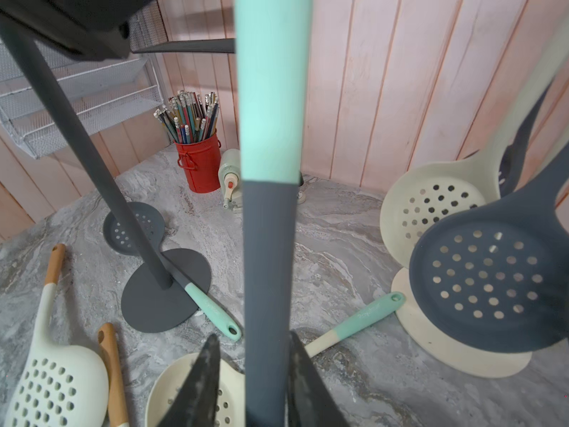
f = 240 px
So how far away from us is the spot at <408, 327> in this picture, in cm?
31.9 cm
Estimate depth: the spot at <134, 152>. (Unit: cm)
68.2 cm
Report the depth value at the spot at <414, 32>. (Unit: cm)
39.0 cm
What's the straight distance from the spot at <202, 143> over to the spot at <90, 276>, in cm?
30.6 cm
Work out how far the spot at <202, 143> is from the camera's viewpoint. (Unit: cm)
47.0 cm
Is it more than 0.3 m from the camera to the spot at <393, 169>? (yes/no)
yes
